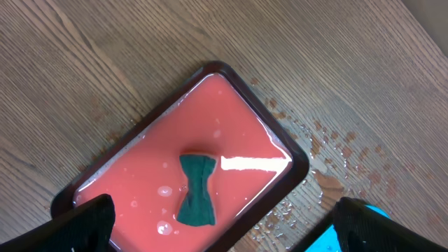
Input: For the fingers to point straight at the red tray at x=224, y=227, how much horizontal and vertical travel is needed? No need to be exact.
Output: Right: 0 cm and down: 19 cm
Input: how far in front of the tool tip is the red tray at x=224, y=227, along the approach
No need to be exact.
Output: Around 15 cm
